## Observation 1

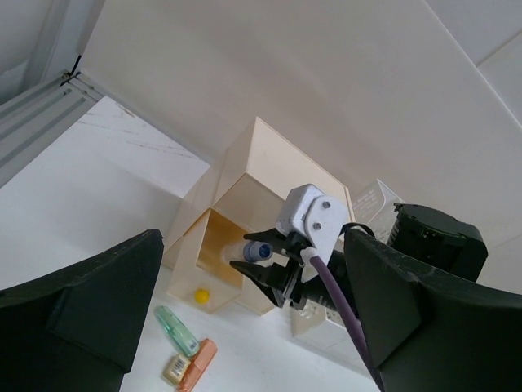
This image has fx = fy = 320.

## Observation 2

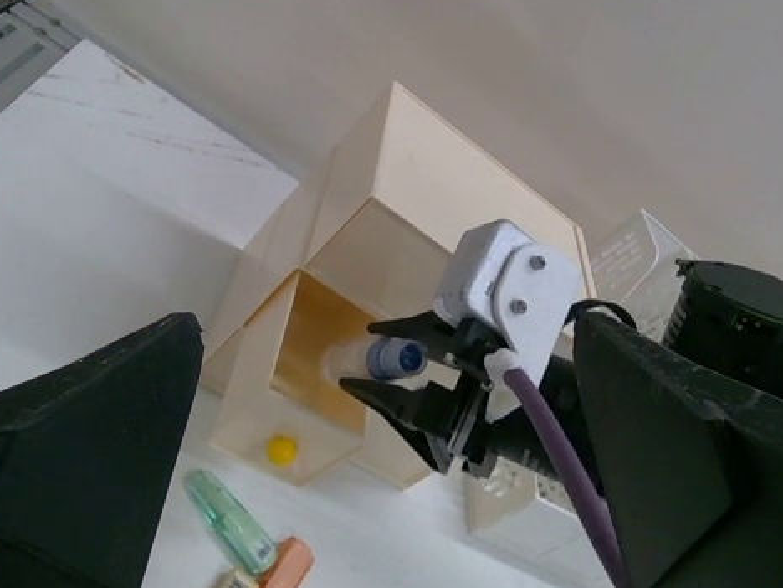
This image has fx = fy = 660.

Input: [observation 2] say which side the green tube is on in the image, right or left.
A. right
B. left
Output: B. left
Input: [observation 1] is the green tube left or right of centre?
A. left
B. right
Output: A. left
